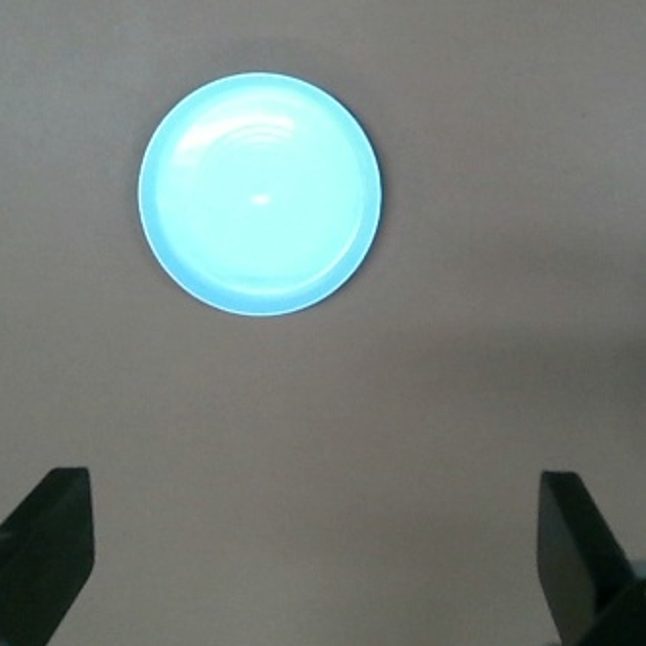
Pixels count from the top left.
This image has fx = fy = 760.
how do i move the hand so it points straight at the lid at (259, 179), left/right and up/down
Roughly is fine. Use a full sentence.
You point straight at the lid at (259, 179) after moving 3 in left and 2 in up.

What's the camera depth reading for the lid at (259, 179)? Roughly is fine. Use a full sentence.
Looking through the camera, the lid at (259, 179) is about 23 in away.

